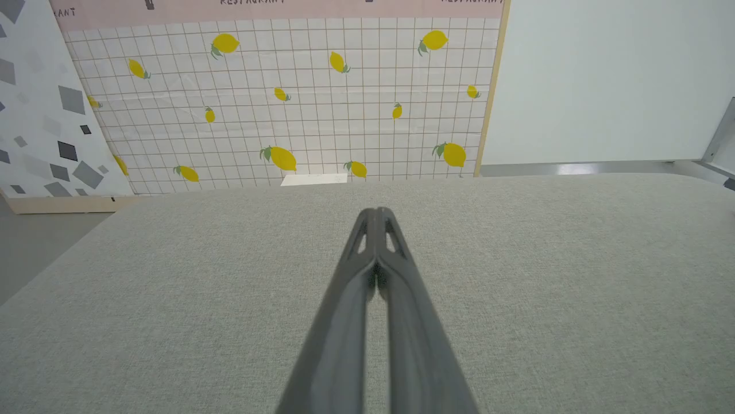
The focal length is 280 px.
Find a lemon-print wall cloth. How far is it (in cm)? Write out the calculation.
Position in the image: (353, 92)
Edges: (95, 112), (487, 91)
Apparent span = √((487 − 95)² + (112 − 91)²) = 393 px
Real span ≈ 127.6 cm
Depth = focal length × real span / apparent span = 280 × 127.6 / 393 = 90.9 cm
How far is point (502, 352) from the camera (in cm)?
22.3
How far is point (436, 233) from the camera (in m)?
0.350
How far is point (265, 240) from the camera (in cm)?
35.3
